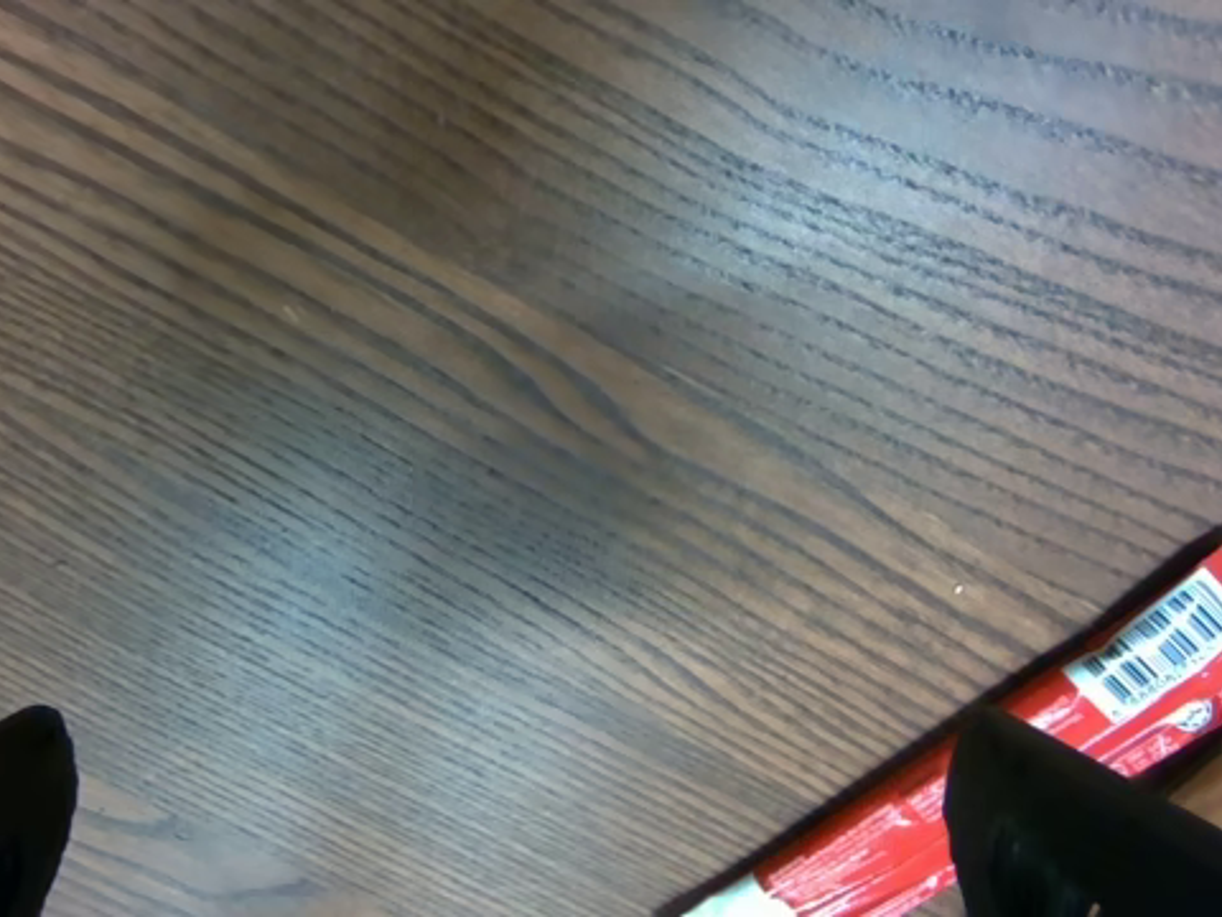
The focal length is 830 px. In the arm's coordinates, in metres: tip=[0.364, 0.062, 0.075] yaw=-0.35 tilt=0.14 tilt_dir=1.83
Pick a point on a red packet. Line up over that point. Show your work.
Red packet: at (1118, 686)
Going straight down, the gripper lands at: (525, 490)
Gap right in the image: about 0.123 m
Gap up in the image: about -0.035 m
Image right, in the arm's axes = (cos(yaw), sin(yaw)) = (cos(-0.35), sin(-0.35)) = (0.939, -0.343)
Image up, in the arm's axes = (-sin(yaw), cos(yaw)) = (0.343, 0.939)
Move = gap right * image right + gap up * image up = 0.123 * (0.939, -0.343) + (-0.035) * (0.343, 0.939) = (0.103, -0.075) m
New position = tip + move = (0.364, 0.062) + (0.103, -0.075) = (0.467, -0.013) m
Distance to move = sqrt(0.103^2 + (-0.075)^2) = 0.127 m
Lined up to begin with (within 0.02 m)? 0.127 >= 0.02, so no
